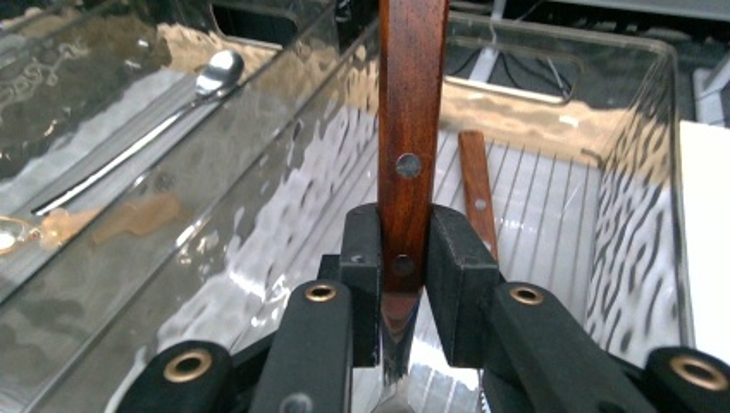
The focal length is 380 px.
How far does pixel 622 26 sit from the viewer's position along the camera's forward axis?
1.55 metres

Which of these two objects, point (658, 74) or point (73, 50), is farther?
point (73, 50)

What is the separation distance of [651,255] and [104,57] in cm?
37.5

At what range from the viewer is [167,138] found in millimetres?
278

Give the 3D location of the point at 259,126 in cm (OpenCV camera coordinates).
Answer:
(-5.8, -4.4, 20.5)

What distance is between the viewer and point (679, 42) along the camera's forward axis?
1474 mm

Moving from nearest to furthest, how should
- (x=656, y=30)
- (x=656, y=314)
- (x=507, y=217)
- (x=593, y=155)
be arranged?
(x=656, y=314) < (x=507, y=217) < (x=593, y=155) < (x=656, y=30)

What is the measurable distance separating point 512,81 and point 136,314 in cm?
152.7

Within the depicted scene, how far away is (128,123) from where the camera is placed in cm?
29.2

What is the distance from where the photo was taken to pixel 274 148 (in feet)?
0.54

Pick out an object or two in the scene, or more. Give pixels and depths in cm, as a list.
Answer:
- knife [410, 128]: 7.7 cm
- spoon [212, 78]: 29.7 cm

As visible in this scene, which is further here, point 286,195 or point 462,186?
point 462,186

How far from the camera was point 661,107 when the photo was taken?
17.0 centimetres

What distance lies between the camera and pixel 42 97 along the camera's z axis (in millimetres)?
263

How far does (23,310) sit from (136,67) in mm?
268

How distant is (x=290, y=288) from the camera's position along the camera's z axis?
197 mm

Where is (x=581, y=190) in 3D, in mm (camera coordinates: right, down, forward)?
(130, -10, 225)

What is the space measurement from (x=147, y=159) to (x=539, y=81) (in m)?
1.46
